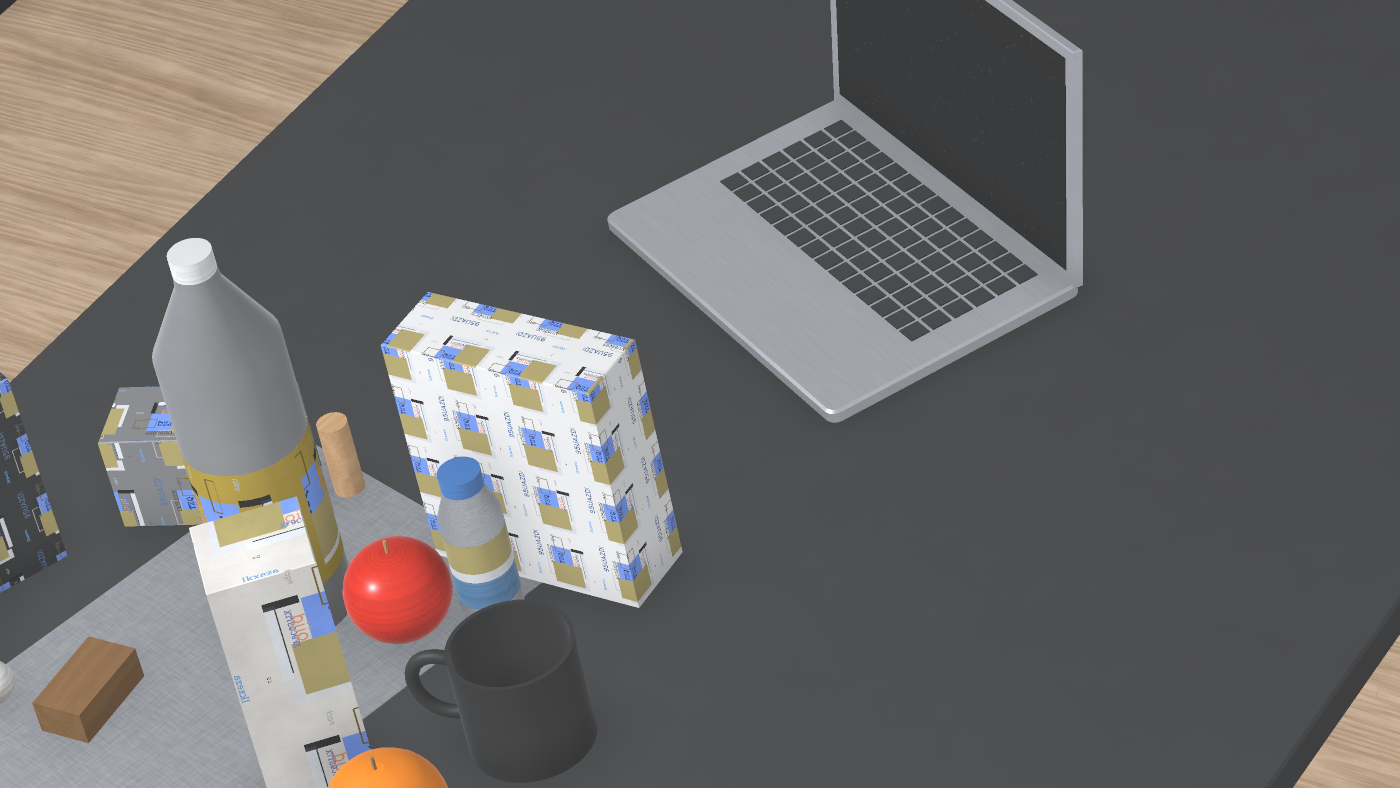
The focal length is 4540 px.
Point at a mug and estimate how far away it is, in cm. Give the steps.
Location: (514, 690)
Edge pixels: (464, 619), (568, 768)
Size in pixels = sqrt((568 - 464)^2 + (768 - 619)^2) = 182 px
Physical size ≈ 12.0 cm
Depth = focal length * physical size / size in pixels = 4540 * 12.0 / 182 = 299.3 cm
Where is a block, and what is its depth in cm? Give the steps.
Location: (88, 689)
Edge pixels: (52, 732), (124, 645)
Size in pixels = sqrt((124 - 52)^2 + (732 - 645)^2) = 113 px
Physical size ≈ 7.8 cm
Depth = focal length * physical size / size in pixels = 4540 * 7.8 / 113 = 313.4 cm
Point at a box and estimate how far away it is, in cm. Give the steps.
Location: (540, 440)
Edge pixels: (500, 309), (563, 587)
Size in pixels = sqrt((563 - 500)^2 + (587 - 309)^2) = 285 px
Physical size ≈ 20.4 cm
Depth = focal length * physical size / size in pixels = 4540 * 20.4 / 285 = 325.0 cm
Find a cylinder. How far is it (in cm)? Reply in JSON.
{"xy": [340, 454], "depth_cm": 322.0}
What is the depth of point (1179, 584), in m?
3.029
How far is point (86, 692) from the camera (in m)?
3.087
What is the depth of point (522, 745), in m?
2.965
